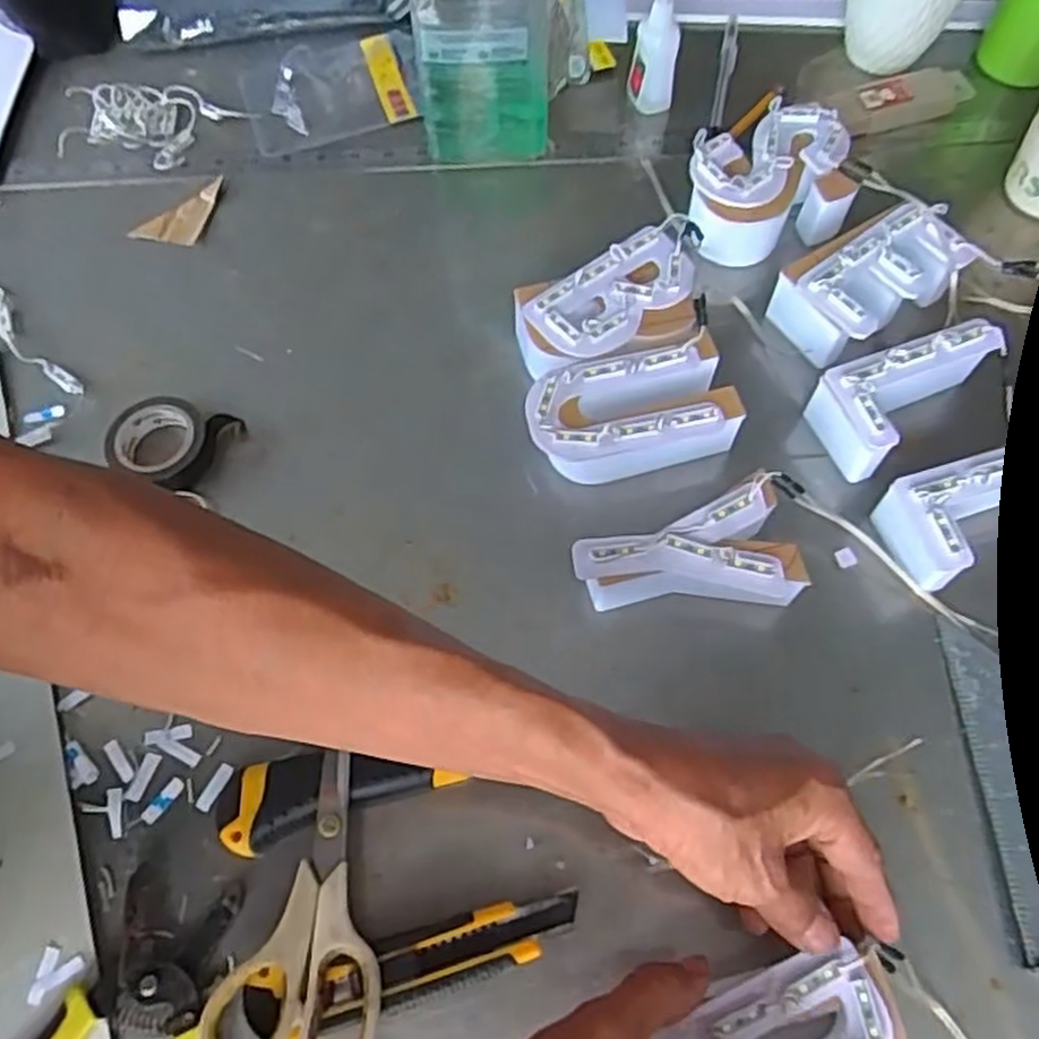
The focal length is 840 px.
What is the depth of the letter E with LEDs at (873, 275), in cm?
54.7
